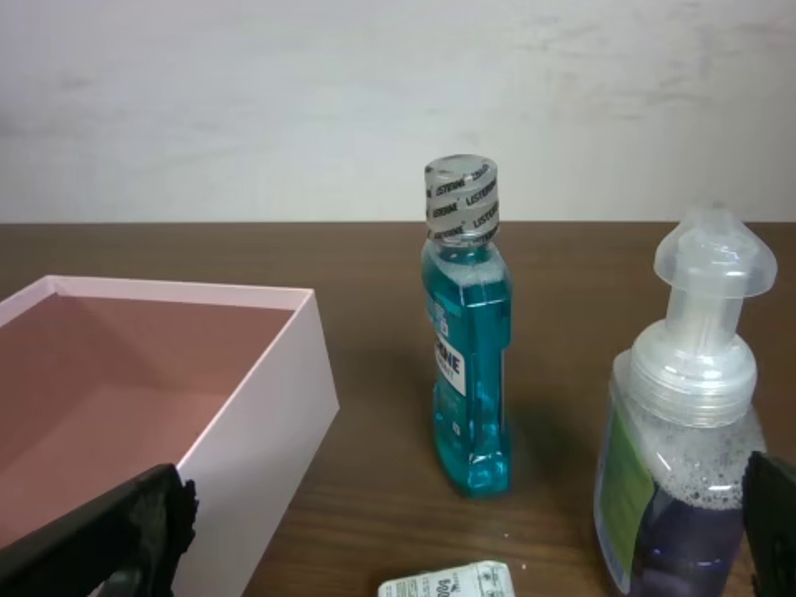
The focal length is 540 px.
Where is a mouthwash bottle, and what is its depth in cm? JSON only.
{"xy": [465, 267], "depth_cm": 23.1}
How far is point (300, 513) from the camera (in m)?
0.291
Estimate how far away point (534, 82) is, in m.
0.544
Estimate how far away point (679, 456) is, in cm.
17.8
